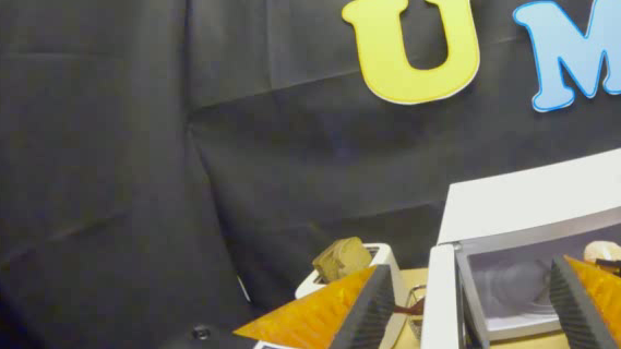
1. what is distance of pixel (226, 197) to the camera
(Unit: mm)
Somewhere near 971 millimetres.
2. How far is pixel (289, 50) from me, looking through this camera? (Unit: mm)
I'd say 856 millimetres.
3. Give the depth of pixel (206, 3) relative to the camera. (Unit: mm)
I'd say 904 millimetres.
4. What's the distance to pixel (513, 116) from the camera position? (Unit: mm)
It's about 700 millimetres away.
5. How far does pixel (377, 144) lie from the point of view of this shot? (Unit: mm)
Roughly 819 millimetres from the viewpoint.
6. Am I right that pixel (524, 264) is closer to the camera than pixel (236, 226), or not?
yep
